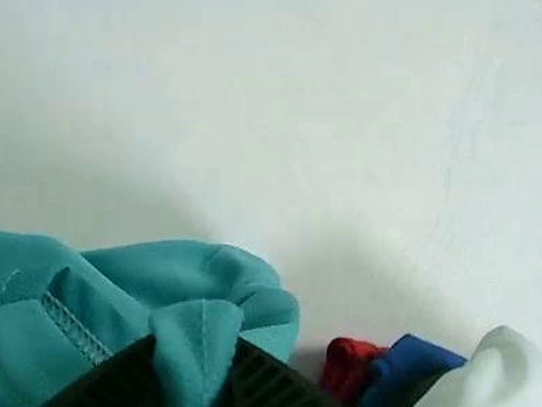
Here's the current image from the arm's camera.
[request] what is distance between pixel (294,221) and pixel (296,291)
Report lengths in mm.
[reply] 33 mm
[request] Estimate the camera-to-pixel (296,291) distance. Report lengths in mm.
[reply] 287 mm
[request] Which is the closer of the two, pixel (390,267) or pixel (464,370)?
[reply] pixel (464,370)
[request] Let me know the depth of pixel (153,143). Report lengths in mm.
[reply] 287 mm
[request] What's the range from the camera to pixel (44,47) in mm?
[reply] 285 mm
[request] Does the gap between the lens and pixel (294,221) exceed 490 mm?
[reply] nope
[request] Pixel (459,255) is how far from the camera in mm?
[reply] 311 mm
